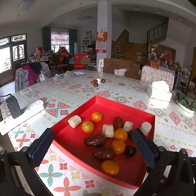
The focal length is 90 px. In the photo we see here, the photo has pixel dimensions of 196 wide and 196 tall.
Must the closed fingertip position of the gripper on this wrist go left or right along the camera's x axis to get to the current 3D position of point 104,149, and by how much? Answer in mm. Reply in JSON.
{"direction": "right", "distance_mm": 22}

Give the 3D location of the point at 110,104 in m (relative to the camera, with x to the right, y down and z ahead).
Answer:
(0.046, 0.023, 0.336)

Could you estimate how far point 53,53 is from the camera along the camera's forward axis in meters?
3.132

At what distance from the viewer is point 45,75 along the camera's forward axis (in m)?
0.978

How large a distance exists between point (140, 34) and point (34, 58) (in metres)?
5.292

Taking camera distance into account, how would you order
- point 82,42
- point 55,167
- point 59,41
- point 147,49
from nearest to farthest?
point 55,167 → point 147,49 → point 59,41 → point 82,42

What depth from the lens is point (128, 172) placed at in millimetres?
138

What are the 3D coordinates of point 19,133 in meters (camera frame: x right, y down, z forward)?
(-0.243, 0.109, 0.196)

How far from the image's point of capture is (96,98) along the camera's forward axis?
35.9 centimetres

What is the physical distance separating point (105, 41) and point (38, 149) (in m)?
2.800

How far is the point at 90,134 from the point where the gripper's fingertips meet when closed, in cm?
11.7

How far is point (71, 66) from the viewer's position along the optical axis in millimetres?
3313

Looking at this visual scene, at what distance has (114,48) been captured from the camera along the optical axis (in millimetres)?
3300

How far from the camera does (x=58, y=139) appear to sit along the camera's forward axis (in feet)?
0.674

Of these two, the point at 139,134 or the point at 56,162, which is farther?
the point at 56,162

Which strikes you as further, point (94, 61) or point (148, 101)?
point (94, 61)

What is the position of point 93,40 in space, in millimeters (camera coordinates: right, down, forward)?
(-233, -3696, 5205)

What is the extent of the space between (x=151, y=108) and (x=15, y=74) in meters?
1.185

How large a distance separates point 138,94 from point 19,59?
5.260 meters

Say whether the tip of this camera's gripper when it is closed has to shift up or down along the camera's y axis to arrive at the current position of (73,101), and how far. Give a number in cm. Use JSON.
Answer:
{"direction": "up", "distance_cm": 2.6}

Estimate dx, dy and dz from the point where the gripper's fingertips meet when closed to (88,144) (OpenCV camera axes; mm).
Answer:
(-12, 62, 59)

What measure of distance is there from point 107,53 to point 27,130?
9.071 ft

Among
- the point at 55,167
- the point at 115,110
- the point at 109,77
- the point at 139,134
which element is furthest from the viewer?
the point at 109,77

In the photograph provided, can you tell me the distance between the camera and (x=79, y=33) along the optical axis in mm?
5405

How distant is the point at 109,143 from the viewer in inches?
8.18

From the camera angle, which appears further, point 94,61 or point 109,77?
point 94,61

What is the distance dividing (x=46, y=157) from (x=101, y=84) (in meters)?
0.495
